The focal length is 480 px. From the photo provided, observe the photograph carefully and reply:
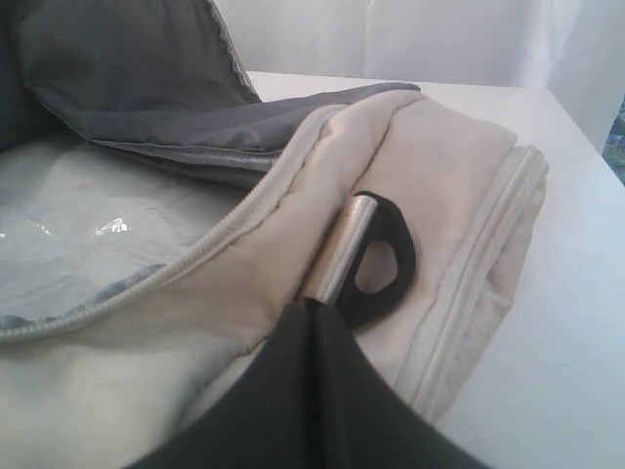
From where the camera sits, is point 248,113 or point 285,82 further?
point 285,82

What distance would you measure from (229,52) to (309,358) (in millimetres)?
461

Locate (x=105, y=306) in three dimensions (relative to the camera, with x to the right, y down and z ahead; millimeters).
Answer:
(-55, 25, 130)

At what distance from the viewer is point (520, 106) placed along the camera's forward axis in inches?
25.68

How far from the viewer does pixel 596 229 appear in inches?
17.04

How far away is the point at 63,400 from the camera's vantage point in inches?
4.57

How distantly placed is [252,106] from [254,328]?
0.231m

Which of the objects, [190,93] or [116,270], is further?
[190,93]

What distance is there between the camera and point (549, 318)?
348 mm

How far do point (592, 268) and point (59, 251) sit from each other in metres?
0.389

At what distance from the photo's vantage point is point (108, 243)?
0.286 m

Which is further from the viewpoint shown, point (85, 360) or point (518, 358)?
point (518, 358)

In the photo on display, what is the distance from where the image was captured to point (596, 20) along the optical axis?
703 millimetres

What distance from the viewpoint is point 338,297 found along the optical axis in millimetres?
154

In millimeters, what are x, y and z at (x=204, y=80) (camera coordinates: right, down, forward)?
(-107, -134, 485)

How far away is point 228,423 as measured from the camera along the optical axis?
0.068m

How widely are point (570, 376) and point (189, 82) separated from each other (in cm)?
39.9
